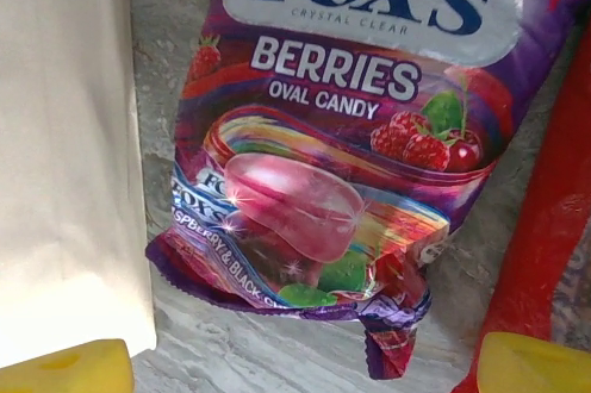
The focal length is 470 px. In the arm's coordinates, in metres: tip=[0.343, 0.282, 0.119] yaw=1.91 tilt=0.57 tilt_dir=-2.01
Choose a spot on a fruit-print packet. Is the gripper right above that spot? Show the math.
Fruit-print packet: at (359, 93)
Spot straight below the gripper: (376, 289)
Offset right in the image ≈ -0.004 m
Offset up in the image ≈ 0.059 m
Image right, in the arm's axes = (cos(yaw), sin(yaw)) = (cos(1.91), sin(1.91)) = (-0.333, 0.943)
Image up, in the arm's axes = (-sin(yaw), cos(yaw)) = (-0.943, -0.333)
Move = offset right · image right + offset up · image up = -0.004 · (-0.333, 0.943) + 0.059 · (-0.943, -0.333) = (-0.054, -0.023) m
Goal = tip + move = (0.343, 0.282) + (-0.054, -0.023) = (0.289, 0.259) m
Distance to move = √((-0.054)² + (-0.023)²) = 0.059 m
Lined up (within 0.02 m)? 0.059 ≥ 0.02, so no
